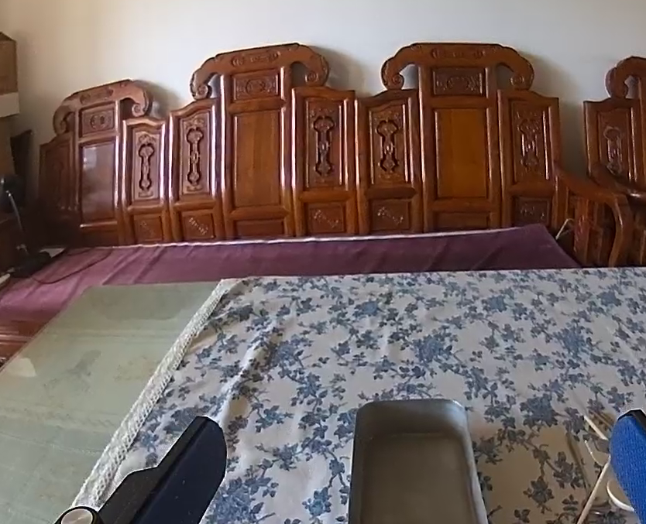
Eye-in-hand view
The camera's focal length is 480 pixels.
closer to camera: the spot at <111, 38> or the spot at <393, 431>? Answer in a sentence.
The spot at <393, 431> is nearer the lens.
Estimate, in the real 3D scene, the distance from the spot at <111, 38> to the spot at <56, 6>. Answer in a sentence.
It's about 0.39 metres.
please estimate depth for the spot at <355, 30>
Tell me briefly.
Roughly 1.54 metres from the viewpoint.
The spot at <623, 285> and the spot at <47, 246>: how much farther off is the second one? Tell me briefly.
Estimated 1.02 metres.
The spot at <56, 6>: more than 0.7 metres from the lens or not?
Yes
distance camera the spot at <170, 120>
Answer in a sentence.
The spot at <170, 120> sits about 1.72 metres away.
